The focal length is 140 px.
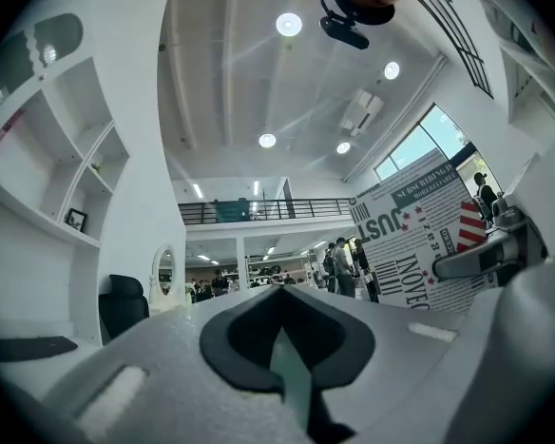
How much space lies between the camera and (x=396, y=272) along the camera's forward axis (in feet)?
0.554

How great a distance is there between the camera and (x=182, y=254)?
2.040 metres

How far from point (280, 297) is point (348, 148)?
5596 mm

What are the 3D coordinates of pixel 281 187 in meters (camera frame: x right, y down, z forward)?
(0.168, -1.344, 5.512)

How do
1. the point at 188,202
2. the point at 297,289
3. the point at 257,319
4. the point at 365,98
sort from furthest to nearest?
the point at 188,202, the point at 365,98, the point at 297,289, the point at 257,319

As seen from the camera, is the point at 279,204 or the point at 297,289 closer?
the point at 297,289

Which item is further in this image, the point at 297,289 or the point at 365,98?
the point at 365,98

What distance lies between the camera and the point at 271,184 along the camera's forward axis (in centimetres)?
541.6

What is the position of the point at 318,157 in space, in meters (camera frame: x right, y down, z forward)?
(1.615, -2.522, 5.174)

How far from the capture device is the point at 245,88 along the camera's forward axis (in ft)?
10.195

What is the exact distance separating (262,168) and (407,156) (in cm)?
534.0

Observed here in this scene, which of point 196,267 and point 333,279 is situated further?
point 196,267

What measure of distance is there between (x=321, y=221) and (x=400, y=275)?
435.4 cm

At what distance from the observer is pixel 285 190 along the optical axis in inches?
210.57

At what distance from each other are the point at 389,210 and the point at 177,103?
5.438 meters

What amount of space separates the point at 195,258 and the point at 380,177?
7.644 metres

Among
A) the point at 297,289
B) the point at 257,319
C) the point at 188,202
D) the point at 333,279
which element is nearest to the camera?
the point at 257,319

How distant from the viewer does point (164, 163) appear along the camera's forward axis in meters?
1.524

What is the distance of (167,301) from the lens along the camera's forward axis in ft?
4.377

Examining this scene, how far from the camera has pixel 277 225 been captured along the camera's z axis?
167.69 inches

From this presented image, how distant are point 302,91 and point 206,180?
14.520 feet

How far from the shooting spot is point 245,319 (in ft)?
0.221

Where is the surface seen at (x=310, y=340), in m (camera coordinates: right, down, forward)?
(0.019, 0.071, 0.071)
